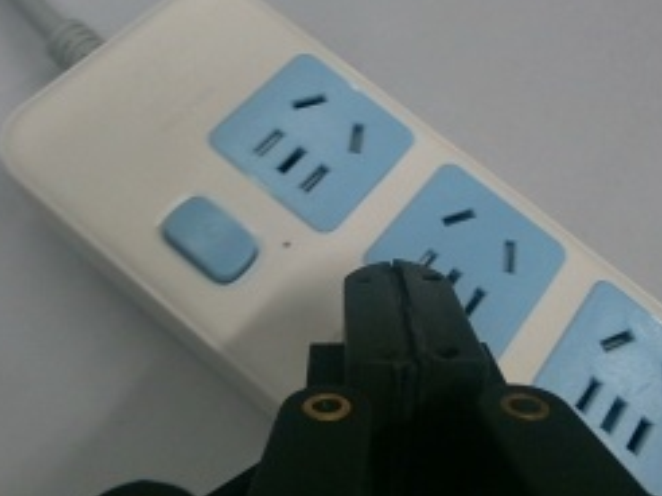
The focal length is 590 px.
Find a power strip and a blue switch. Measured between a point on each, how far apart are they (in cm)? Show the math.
Power strip: at (235, 173), depth ≈ 12.3 cm
Blue switch: at (203, 230), depth ≈ 11.6 cm
Difference in the image plane ≈ 1.3 cm
Depth difference = 12.3 - 11.6 = 0.7 cm
Straight-line distance = √(difference in the image plane² + depth difference²) = √(1.3² + 0.7²) = 1.5 cm
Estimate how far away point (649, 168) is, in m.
0.180
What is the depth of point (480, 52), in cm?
18.4
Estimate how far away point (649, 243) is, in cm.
17.0
